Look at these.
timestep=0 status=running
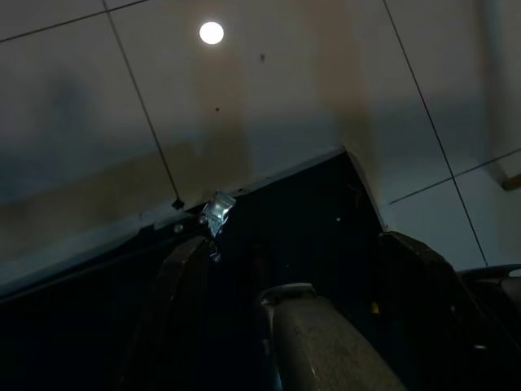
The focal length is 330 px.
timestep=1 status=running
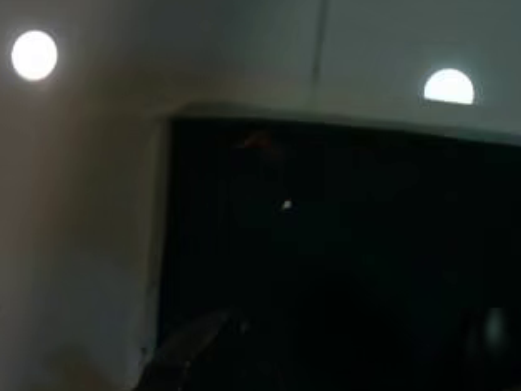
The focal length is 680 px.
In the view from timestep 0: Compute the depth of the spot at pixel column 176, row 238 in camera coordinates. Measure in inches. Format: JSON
{"answer_in": 21.7}
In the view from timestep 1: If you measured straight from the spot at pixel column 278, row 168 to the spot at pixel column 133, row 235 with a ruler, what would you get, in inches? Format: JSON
{"answer_in": 6.1}
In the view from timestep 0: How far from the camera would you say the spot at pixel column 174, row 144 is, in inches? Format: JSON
{"answer_in": 25.0}
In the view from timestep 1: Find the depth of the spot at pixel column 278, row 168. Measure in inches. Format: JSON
{"answer_in": 25.7}
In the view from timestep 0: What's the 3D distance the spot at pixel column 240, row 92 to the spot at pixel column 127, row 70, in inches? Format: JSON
{"answer_in": 8.7}
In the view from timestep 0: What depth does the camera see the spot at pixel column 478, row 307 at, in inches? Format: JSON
{"answer_in": 3.0}
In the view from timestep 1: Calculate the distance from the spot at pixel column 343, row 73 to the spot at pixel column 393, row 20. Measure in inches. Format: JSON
{"answer_in": 2.7}
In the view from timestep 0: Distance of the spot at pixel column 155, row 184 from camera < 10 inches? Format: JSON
{"answer": false}
